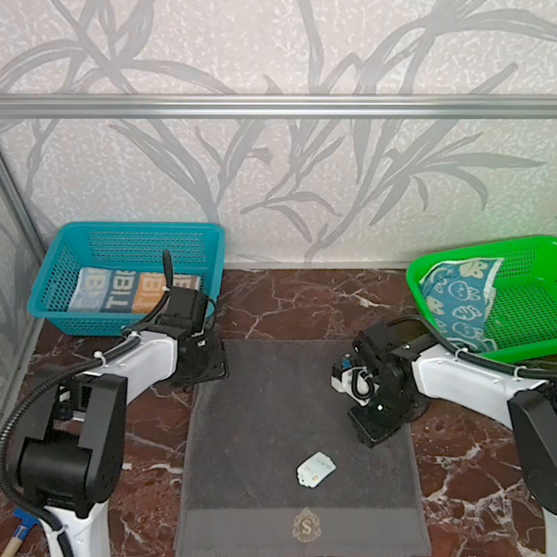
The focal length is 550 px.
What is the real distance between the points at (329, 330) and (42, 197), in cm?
64.7
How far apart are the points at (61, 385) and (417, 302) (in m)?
0.689
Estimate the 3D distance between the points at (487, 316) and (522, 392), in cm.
61.0
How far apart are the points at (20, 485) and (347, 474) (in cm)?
53.1
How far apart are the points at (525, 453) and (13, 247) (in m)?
1.040
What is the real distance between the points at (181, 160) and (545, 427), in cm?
81.5
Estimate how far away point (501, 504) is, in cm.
90.1
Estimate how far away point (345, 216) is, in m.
1.190
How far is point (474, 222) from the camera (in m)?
1.201
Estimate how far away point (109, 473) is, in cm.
54.8
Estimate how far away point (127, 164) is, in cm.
107.9
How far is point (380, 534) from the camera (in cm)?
85.7
